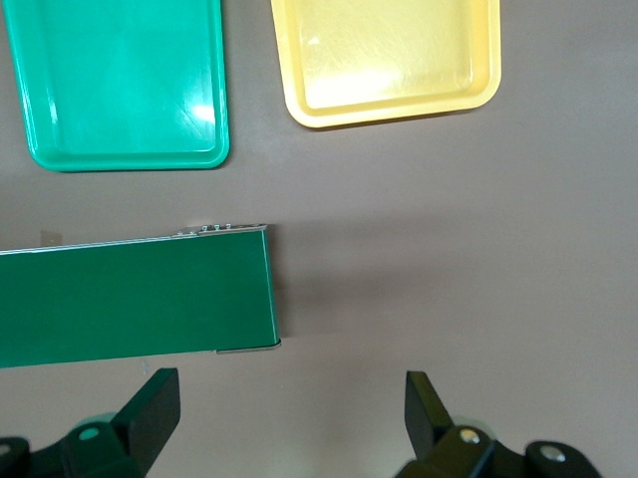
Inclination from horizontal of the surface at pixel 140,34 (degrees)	0 degrees
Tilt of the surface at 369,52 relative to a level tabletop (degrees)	0 degrees
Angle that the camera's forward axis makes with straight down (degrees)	12 degrees
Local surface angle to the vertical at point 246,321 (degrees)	86 degrees
